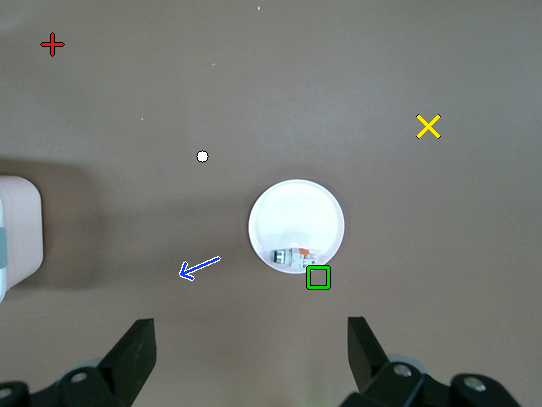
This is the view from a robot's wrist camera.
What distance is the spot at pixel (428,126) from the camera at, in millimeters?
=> 625
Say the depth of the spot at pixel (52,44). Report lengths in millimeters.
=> 591
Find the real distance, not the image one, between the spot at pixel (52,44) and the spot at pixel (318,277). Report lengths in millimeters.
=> 664
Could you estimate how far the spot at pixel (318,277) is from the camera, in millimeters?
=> 666
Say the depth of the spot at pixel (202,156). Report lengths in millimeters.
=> 626
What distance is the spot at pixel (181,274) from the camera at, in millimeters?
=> 659
